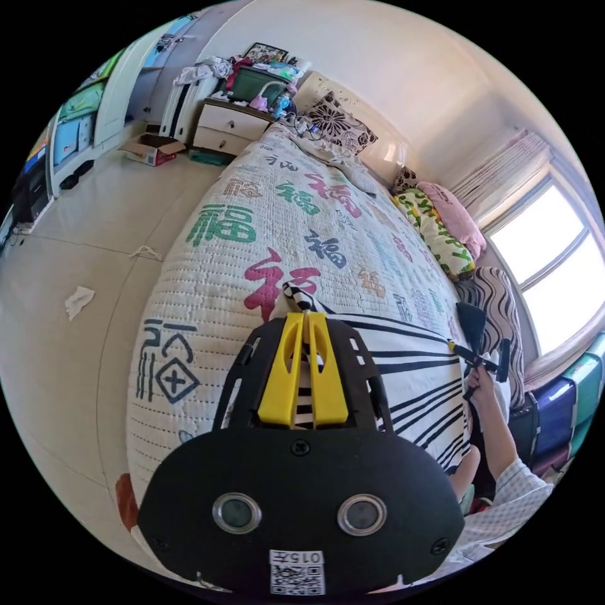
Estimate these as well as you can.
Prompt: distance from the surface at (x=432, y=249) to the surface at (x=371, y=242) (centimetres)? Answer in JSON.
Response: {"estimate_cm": 119.8}

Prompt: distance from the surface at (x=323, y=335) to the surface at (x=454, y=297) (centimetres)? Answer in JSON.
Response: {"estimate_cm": 130.9}

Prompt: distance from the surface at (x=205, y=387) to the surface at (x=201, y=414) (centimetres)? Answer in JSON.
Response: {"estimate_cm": 2.4}

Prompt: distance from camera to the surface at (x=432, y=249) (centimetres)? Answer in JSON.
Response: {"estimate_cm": 120.7}

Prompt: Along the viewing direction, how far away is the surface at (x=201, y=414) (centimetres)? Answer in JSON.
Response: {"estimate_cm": 11.7}

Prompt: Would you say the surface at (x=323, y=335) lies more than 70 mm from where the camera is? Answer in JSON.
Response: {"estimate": true}

